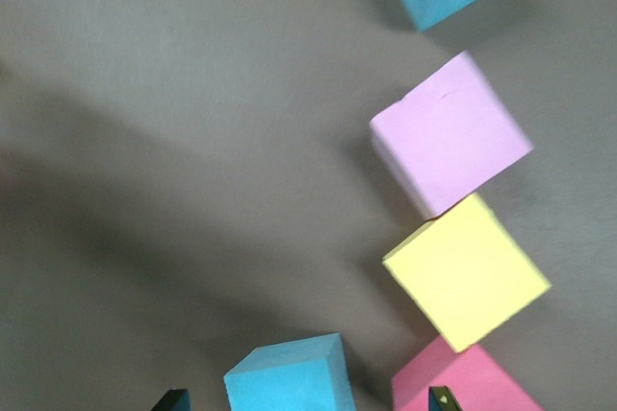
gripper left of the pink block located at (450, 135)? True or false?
true

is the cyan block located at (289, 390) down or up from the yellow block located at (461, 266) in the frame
down

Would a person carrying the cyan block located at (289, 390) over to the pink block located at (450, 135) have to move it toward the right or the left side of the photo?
right

